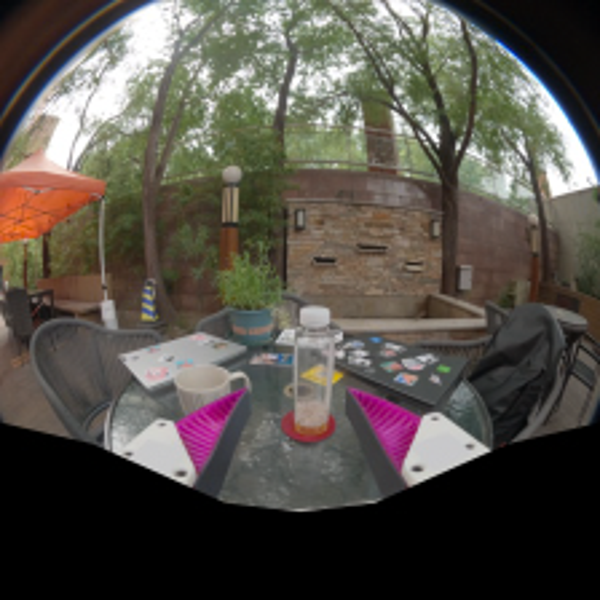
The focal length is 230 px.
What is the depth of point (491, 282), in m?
3.080
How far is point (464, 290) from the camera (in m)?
3.143
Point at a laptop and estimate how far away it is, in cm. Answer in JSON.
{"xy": [154, 368], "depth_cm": 44.5}
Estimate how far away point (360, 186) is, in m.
2.961
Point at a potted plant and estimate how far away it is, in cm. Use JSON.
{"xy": [250, 287], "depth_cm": 67.2}
